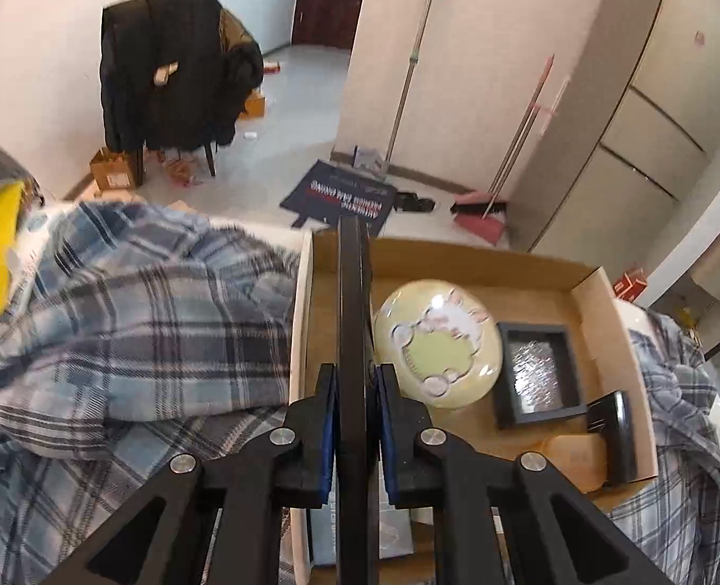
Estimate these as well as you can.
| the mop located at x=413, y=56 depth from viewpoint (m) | 1.083 |
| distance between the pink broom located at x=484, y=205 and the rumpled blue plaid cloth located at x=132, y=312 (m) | 1.483 |
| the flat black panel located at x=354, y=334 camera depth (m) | 0.108 |
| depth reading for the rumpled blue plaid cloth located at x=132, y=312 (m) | 0.158 |
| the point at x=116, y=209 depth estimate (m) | 0.211 |
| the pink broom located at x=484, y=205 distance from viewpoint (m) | 1.397 |
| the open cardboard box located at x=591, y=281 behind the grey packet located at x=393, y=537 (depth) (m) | 0.109 |
